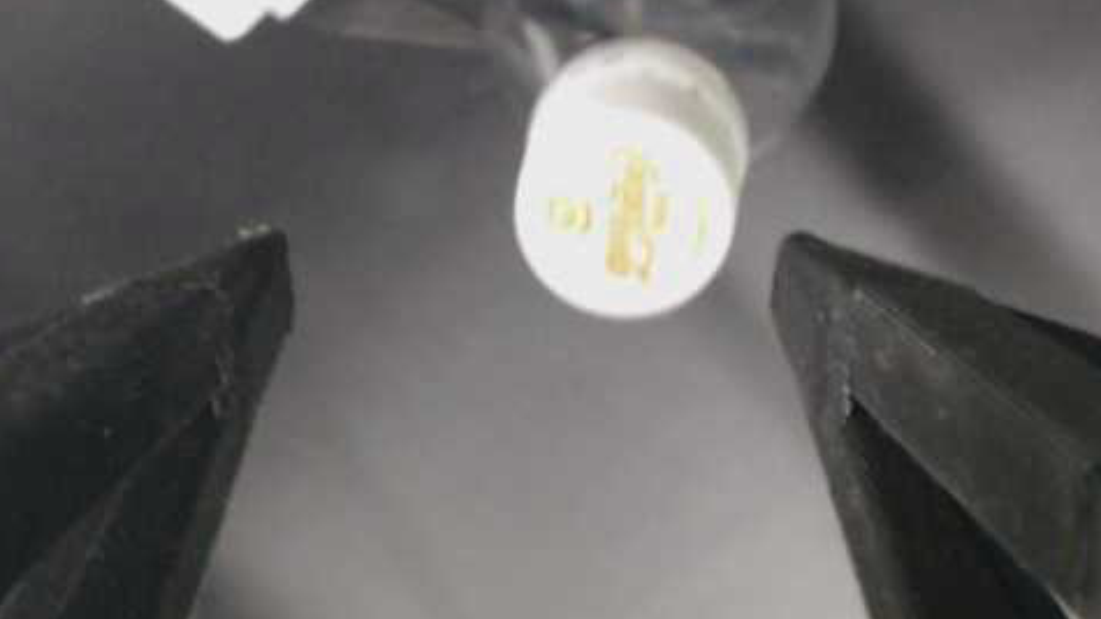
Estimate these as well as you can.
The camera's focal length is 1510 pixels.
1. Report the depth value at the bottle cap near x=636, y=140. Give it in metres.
Around 0.204 meters.
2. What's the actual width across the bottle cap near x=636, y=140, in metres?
Around 0.031 meters.
